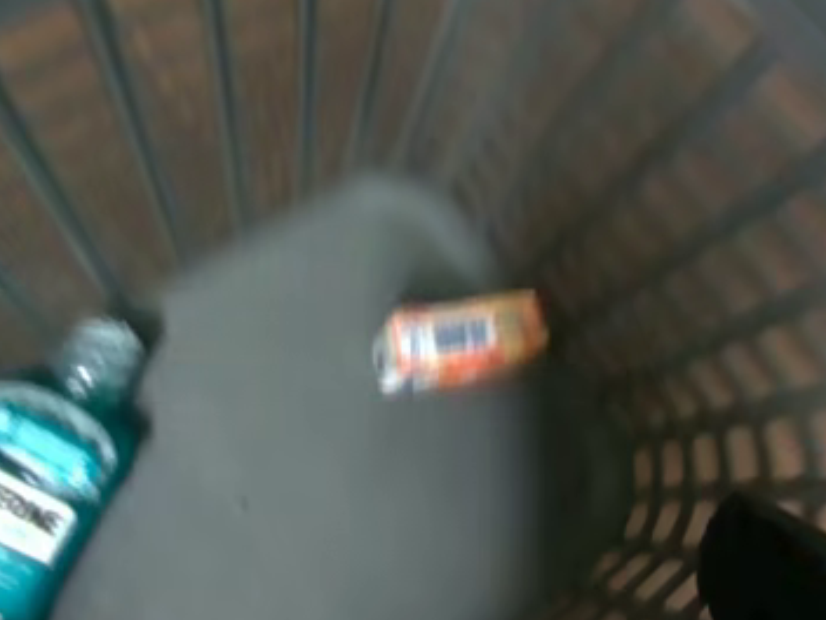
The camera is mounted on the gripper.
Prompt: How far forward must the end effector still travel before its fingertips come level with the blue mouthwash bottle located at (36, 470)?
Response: Close to 0.19 meters.

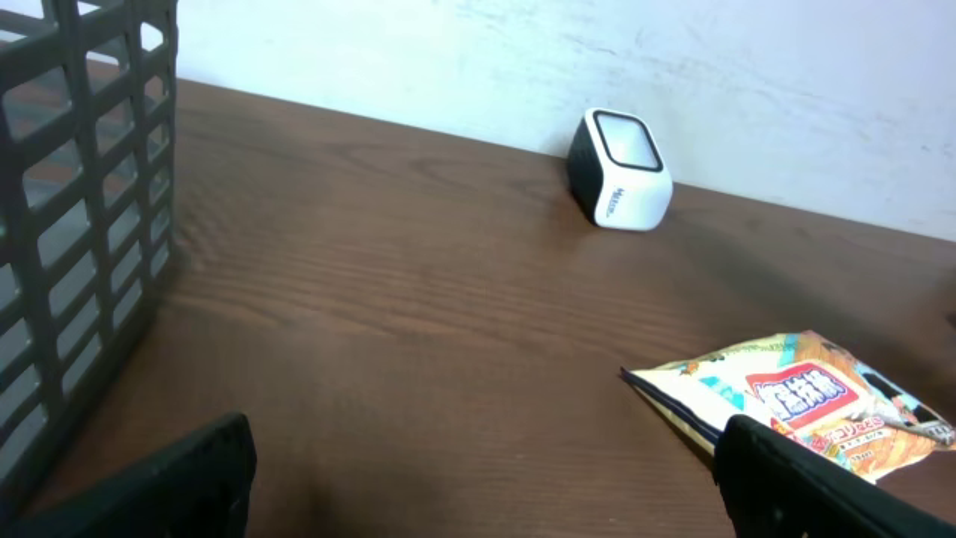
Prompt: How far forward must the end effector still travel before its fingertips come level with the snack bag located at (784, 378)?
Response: Close to 0.20 meters.

